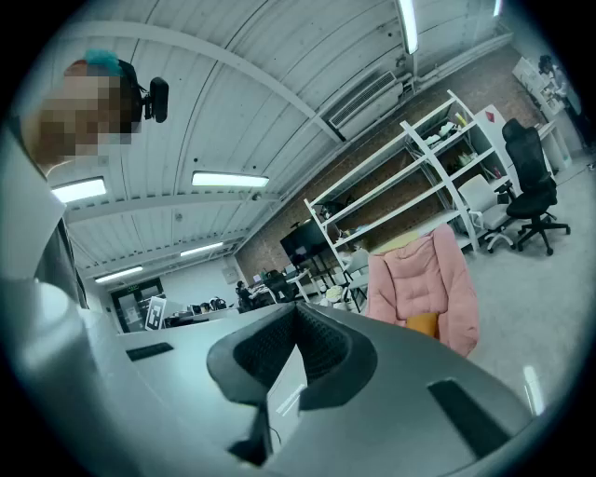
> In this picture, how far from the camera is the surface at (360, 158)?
~2.489 meters
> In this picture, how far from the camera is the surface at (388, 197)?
~2.329 meters
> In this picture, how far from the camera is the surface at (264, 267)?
~4.892 meters
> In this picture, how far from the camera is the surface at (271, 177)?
~3.021 meters
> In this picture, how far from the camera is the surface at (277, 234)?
~4.253 meters
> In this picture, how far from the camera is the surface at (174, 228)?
~2.630 meters
